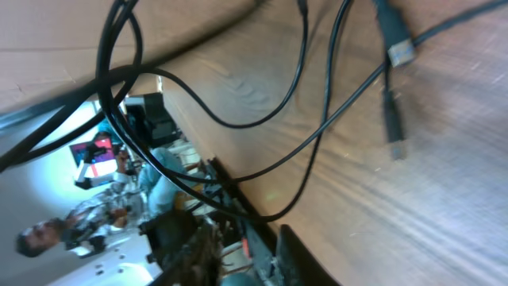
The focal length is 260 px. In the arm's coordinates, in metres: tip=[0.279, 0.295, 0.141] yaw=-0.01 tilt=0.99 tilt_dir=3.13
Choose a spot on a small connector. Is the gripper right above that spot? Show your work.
Small connector: at (399, 46)
Spot straight below the gripper: (441, 143)
Error right in the image ≈ -0.042 m
Error up in the image ≈ 0.059 m
Image right, in the arm's axes = (cos(yaw), sin(yaw)) = (cos(-0.01), sin(-0.01)) = (1.000, -0.010)
Image up, in the arm's axes = (-sin(yaw), cos(yaw)) = (0.010, 1.000)
Move = error right × image right + error up × image up = -0.042 × (1.000, -0.010) + 0.059 × (0.010, 1.000) = (-0.041, 0.059) m
New position = tip + move = (0.279, 0.295) + (-0.041, 0.059) = (0.238, 0.354) m
Distance to move = √((-0.041)² + 0.059²) = 0.072 m
Lined up (within 0.02 m)? 0.072 ≥ 0.02, so no
